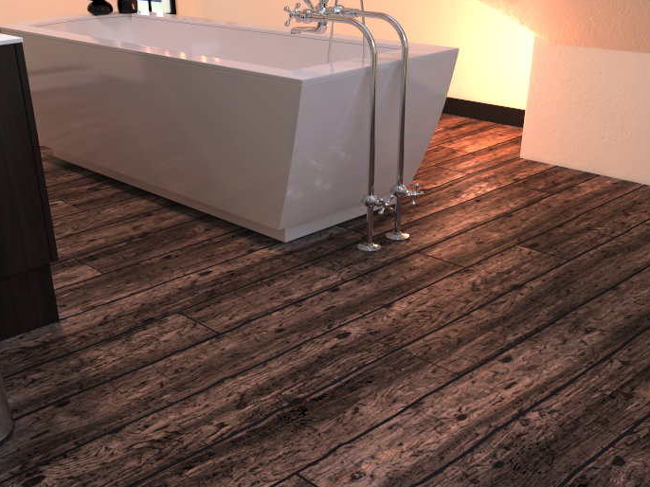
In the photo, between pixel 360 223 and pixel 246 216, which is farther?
pixel 360 223

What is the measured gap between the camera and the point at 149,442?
1958mm

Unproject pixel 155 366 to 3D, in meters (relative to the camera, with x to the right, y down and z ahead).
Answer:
(-0.47, 0.34, 2.28)

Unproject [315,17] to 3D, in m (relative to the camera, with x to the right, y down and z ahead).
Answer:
(-0.03, -0.77, 2.90)

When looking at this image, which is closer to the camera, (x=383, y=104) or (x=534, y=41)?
(x=383, y=104)

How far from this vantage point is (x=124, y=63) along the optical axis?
3.30m

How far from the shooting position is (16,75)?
2.19 meters

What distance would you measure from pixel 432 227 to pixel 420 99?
49 cm

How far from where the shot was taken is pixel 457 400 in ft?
7.02

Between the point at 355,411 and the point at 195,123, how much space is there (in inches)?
56.5

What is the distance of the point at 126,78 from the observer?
3.32m

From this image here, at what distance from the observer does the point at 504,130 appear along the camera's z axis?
15.3 ft

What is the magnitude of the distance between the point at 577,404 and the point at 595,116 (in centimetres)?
203

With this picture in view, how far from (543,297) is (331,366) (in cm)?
80

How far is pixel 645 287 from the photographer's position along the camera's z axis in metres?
2.76

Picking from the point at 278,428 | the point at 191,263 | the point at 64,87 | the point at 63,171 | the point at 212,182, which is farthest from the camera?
the point at 63,171

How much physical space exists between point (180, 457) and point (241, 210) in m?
1.35

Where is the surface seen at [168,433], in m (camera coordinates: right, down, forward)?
(-0.38, 0.46, 1.99)

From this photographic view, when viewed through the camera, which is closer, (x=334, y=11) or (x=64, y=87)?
(x=334, y=11)

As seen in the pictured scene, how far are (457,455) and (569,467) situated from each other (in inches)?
9.6

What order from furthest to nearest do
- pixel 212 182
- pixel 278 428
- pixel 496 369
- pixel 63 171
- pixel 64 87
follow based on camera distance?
1. pixel 63 171
2. pixel 64 87
3. pixel 212 182
4. pixel 496 369
5. pixel 278 428

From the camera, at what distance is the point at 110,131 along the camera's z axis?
3561mm

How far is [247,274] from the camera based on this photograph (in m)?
2.86
